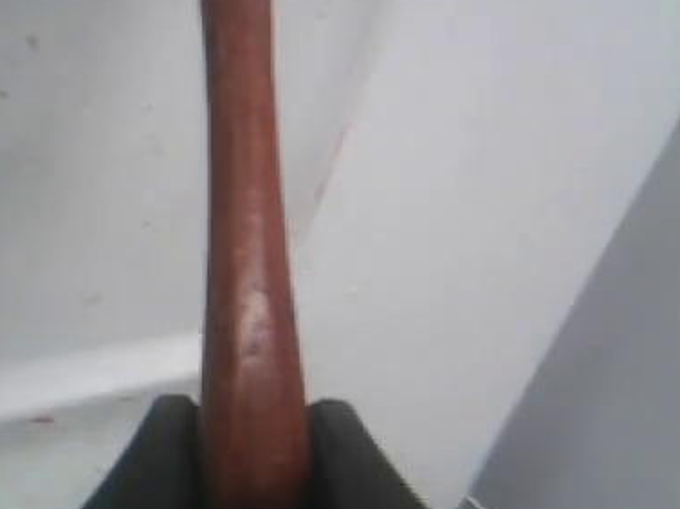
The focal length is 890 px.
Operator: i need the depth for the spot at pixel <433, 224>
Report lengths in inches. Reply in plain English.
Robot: The camera sees the spot at pixel <433, 224> at a depth of 16.6 in.
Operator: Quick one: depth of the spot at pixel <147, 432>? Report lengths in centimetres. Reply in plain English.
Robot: Looking through the camera, the spot at pixel <147, 432> is about 10.3 cm away.
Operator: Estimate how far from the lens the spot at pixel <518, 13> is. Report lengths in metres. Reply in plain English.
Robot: The spot at pixel <518, 13> sits 0.389 m from the camera.
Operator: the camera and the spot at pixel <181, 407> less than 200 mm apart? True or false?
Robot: true
